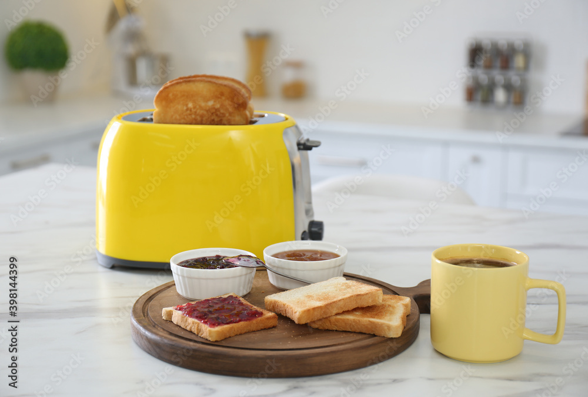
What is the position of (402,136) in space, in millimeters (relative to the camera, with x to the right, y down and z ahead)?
(426, -245, 2383)

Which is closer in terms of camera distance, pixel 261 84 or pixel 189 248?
pixel 189 248

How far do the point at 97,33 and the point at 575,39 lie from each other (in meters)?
2.47

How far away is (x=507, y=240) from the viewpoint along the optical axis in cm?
113

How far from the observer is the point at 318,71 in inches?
124

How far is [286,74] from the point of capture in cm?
318

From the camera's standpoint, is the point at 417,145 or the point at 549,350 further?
the point at 417,145

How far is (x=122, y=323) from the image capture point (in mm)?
772

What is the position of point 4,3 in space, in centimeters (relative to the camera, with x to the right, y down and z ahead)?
(-134, -90, 281)

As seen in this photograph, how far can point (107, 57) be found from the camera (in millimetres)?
3527

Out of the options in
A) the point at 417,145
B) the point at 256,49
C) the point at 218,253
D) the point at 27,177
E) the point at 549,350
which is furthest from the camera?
the point at 256,49

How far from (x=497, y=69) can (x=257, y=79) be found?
1218 mm

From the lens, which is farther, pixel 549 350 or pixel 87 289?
pixel 87 289

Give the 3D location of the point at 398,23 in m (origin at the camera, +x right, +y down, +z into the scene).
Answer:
(0.50, -0.84, 2.92)

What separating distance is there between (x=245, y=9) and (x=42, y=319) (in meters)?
2.70

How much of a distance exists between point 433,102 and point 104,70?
6.17ft

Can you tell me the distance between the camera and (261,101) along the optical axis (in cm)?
311

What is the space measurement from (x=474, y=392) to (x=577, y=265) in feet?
1.62

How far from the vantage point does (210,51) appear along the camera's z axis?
3352 millimetres

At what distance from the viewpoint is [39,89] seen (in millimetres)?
2910

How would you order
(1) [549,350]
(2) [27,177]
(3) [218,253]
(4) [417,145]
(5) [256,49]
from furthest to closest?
(5) [256,49] → (4) [417,145] → (2) [27,177] → (3) [218,253] → (1) [549,350]

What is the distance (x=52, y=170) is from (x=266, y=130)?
911 mm

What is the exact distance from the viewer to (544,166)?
2229 millimetres
